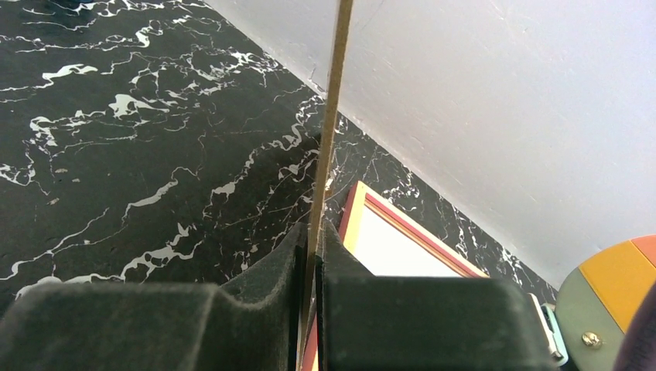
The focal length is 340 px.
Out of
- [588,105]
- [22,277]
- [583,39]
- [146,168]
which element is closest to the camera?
[22,277]

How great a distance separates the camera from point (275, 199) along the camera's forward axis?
14.10 inches

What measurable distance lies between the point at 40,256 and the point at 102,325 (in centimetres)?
22.7

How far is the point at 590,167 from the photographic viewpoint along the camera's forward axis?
586mm

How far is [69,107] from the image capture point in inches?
10.99

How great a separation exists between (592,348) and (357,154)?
17.26 inches

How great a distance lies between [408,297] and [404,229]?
44.1 centimetres

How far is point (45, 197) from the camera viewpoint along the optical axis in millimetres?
221

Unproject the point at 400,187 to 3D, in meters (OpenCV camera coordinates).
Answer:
(0.121, -0.003, 0.569)

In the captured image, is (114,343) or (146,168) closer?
(114,343)

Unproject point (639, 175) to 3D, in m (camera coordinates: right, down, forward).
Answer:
(0.536, -0.023, 0.573)

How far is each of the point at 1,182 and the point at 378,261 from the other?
33.2 centimetres

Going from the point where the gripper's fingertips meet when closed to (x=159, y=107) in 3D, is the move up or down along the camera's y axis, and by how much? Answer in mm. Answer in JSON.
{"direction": "up", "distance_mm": 101}

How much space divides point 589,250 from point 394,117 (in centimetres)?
47.4

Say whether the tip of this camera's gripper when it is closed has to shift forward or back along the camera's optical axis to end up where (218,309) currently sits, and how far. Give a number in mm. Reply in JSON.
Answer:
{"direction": "back", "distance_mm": 109}

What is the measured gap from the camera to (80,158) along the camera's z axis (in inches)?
10.03

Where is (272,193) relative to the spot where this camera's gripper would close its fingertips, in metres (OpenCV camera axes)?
(-0.052, -0.013, 0.212)

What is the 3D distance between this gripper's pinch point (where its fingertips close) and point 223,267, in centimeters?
14.6

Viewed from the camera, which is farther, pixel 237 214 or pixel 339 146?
pixel 339 146

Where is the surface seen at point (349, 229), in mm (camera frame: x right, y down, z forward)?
(23, 45, 369)

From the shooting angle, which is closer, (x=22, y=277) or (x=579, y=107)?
(x=22, y=277)

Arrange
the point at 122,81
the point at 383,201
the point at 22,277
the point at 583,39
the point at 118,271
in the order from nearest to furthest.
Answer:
the point at 22,277 → the point at 118,271 → the point at 122,81 → the point at 383,201 → the point at 583,39

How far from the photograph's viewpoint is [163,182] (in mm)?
286

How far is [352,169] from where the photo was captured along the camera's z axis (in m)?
0.506

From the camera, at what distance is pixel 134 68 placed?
362 millimetres

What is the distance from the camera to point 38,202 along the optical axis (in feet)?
0.711

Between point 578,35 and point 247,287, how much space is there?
2.081ft
